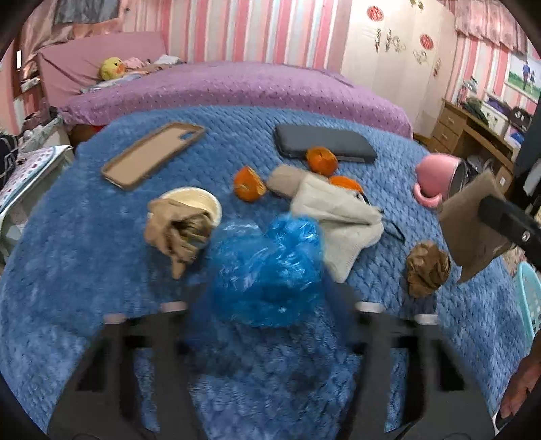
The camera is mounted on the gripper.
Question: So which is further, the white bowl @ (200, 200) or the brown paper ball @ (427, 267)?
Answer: white bowl

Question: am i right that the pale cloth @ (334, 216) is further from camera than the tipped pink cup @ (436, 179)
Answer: No

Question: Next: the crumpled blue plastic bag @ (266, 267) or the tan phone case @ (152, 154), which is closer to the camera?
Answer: crumpled blue plastic bag

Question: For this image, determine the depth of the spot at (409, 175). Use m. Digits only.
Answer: 0.286

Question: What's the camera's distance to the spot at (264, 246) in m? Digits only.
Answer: 0.110

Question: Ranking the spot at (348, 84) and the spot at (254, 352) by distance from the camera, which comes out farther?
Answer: spot at (348, 84)

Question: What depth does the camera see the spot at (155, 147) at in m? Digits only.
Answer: 0.242

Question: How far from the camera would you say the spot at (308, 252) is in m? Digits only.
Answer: 0.112

